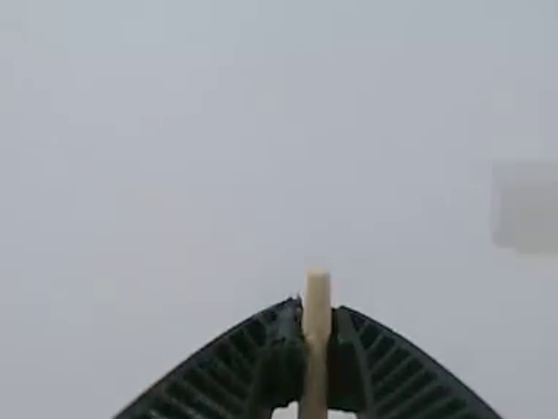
**Question:** Need to know if point column 524, row 215 is further from the camera than point column 127, row 153. (Y/N)
**Answer:** N

**Question:** Need to know if point column 19, row 221 is further from the camera than point column 382, row 194. (Y/N)
**Answer:** Y

**Question:** How far off is point column 5, row 385 from whoever took this picture? (in mm)
**Answer:** 540 millimetres

**Question:** How far is point column 154, row 353 from where the picture was taken? (in mm)
**Answer:** 500 millimetres

**Question:** Estimate how far from the lens point column 203, row 90 is. (in mm)
**Answer:** 474 millimetres

